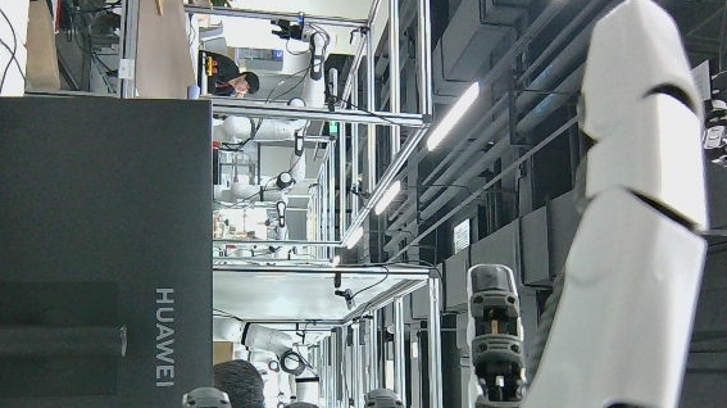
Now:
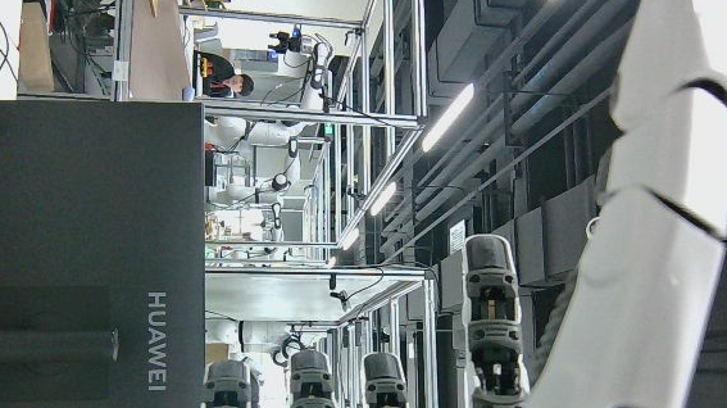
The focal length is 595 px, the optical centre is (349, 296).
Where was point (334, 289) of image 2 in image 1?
[338, 287]
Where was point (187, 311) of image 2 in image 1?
[195, 307]
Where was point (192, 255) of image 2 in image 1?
[200, 252]
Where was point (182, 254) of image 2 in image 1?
[190, 251]
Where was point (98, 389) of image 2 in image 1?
[106, 385]
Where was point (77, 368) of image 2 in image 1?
[86, 364]
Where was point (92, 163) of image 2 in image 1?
[101, 160]
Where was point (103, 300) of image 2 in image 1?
[111, 296]
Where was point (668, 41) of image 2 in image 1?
moved
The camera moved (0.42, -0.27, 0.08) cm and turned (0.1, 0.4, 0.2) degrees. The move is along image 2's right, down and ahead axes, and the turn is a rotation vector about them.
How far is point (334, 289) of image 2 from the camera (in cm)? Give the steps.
In image 1: (338, 287)
Lens distortion: small
With the camera's turn undone = (338, 287) rotated by (-0.1, -0.4, -0.2) degrees = (334, 288)
Parallax in y = 288 − 289 = -1 px, too small to triangulate
Estimated depth ≈ 234.5 cm
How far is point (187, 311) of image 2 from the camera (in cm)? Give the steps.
In image 1: (195, 307)
Lens distortion: small
With the camera's turn undone = (195, 307) rotated by (-0.1, -0.4, -0.2) degrees = (191, 309)
Parallax in x = 191 − 187 = 4 px, too small to triangulate
Estimated depth ≈ 66.1 cm
